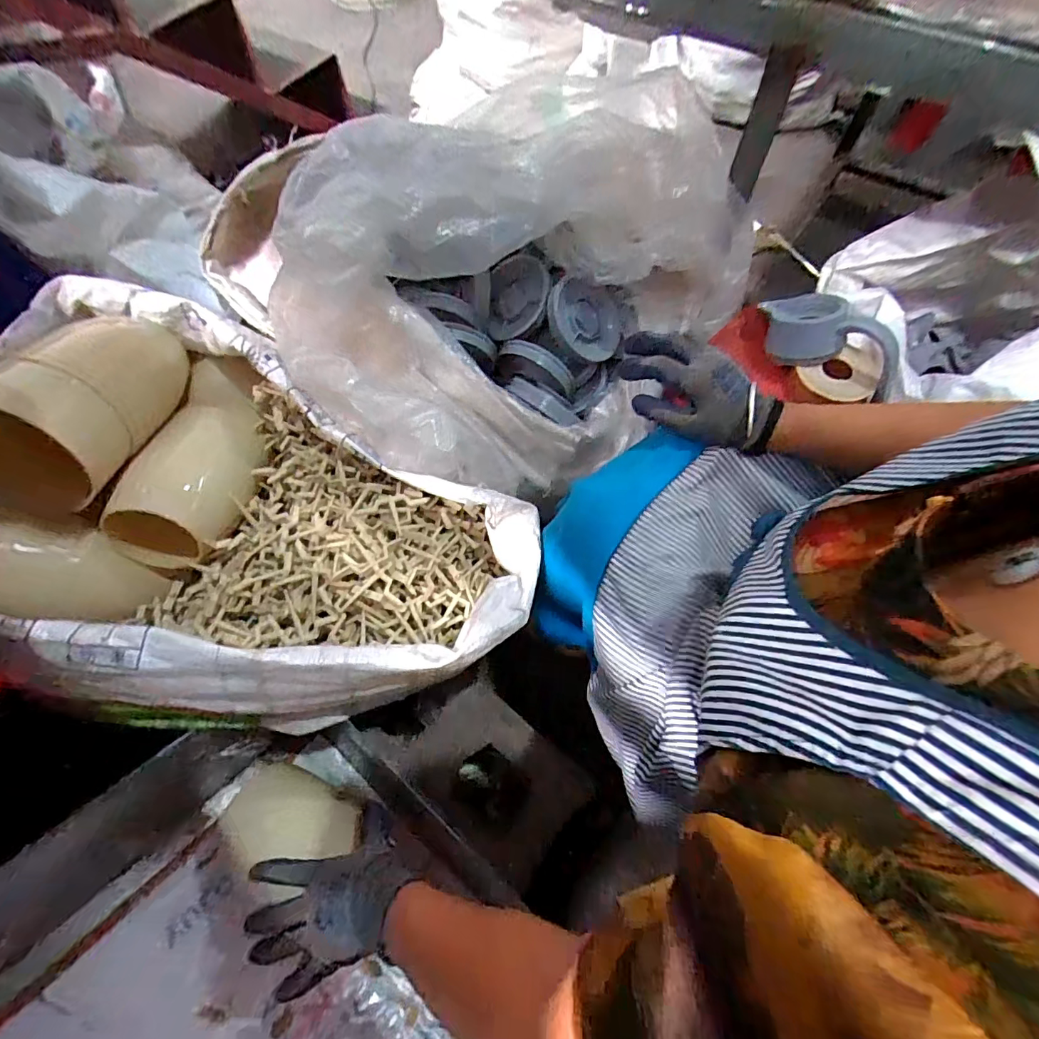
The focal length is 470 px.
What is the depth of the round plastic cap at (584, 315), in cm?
74.8
